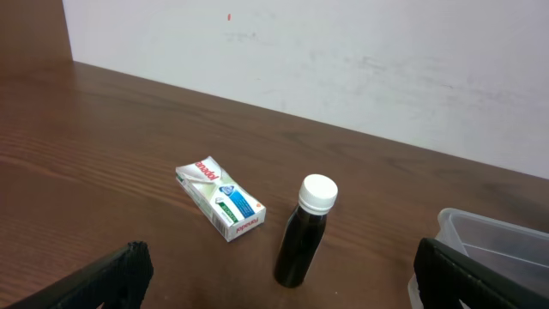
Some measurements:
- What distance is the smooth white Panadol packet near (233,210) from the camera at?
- 295mm
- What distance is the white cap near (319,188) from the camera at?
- 222mm
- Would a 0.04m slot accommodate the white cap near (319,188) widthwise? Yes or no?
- yes
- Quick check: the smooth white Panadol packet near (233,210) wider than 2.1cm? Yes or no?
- yes
